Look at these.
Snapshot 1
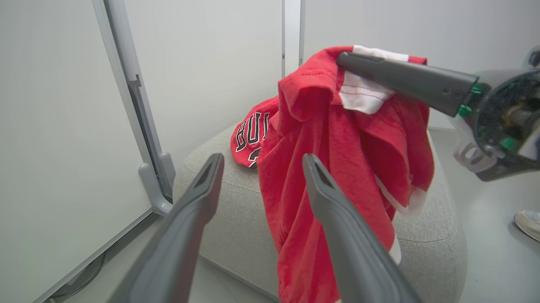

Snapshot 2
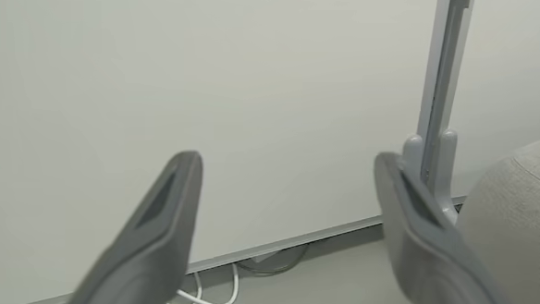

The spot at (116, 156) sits 64.1 cm from the camera.
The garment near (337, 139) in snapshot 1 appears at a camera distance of 13.8 cm.
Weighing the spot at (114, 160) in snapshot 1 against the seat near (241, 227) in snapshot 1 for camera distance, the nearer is the seat near (241, 227) in snapshot 1.
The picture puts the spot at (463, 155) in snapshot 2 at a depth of 88.9 cm.
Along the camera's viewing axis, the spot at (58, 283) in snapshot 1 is 47.5 cm out.
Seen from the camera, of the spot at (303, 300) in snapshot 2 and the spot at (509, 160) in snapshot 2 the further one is the spot at (303, 300) in snapshot 2.
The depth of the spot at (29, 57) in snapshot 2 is 55.0 cm.
